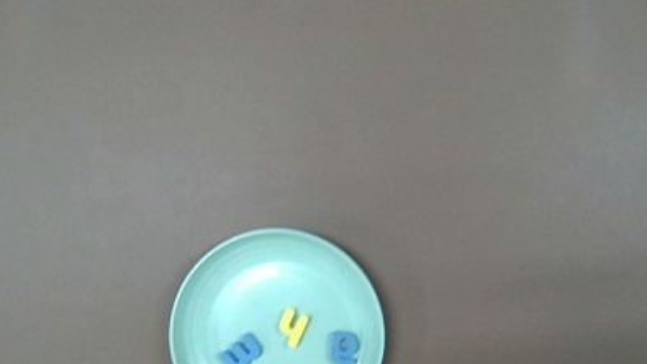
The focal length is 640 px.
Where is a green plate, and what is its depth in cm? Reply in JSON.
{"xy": [235, 323], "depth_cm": 60.9}
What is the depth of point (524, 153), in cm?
59.5
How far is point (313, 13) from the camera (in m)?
0.593
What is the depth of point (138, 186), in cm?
60.6
